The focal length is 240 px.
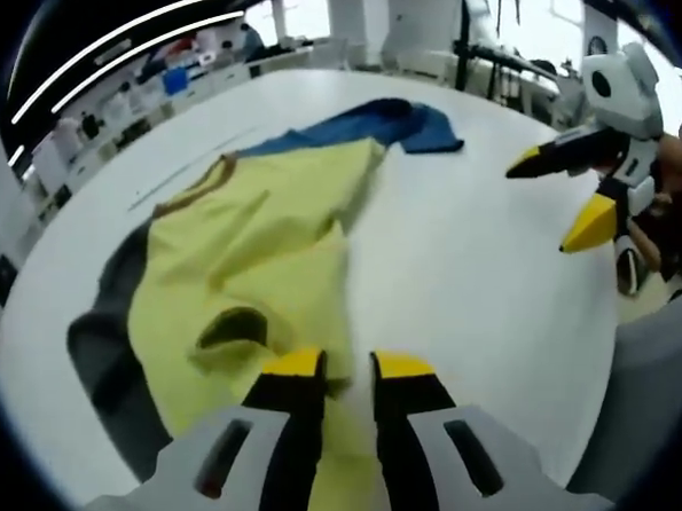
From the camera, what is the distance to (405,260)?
0.171 meters

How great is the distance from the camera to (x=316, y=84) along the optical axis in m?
0.546

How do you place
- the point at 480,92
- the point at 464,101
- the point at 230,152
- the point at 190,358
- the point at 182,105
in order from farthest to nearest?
the point at 182,105 → the point at 480,92 → the point at 464,101 → the point at 230,152 → the point at 190,358

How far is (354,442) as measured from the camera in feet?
0.329

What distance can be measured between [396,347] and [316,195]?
0.129 meters

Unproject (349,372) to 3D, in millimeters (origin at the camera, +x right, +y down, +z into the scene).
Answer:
(4, 66, 125)

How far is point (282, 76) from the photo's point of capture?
0.717m

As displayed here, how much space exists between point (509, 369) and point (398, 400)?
0.328 feet

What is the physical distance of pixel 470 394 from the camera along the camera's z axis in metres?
0.109

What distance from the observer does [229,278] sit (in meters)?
0.164

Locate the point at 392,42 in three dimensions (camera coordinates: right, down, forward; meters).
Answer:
(0.839, -3.508, 2.814)

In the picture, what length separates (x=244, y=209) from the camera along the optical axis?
200 mm

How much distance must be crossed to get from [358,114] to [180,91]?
2.189 metres

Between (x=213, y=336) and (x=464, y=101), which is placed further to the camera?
(x=464, y=101)

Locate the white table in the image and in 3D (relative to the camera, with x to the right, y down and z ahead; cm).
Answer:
(485, 312), at (9.6, 3.9, 13.9)

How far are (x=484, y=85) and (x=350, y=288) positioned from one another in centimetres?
189.8

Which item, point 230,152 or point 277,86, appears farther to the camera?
point 277,86

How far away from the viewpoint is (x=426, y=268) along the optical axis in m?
0.165
